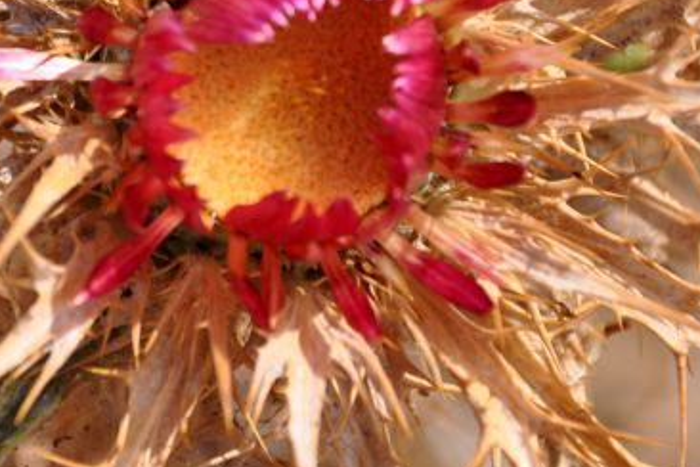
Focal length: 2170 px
[request] i need the depth for the orange flower center
In millimeters, please. A rough figure will do. Return JSON.
[reply] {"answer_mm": 104}
[request] i need the depth for the spot at pixel 329,154
In millimeters, please. A rough figure will do. Return JSON.
[reply] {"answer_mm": 103}
[request] i need the depth for the spot at pixel 456,203
In millimeters, please. A rough figure will do. Return JSON.
[reply] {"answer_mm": 103}
[request] i need the depth for the spot at pixel 79,6
In millimeters, please. A rough figure will do. Return JSON.
[reply] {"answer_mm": 104}
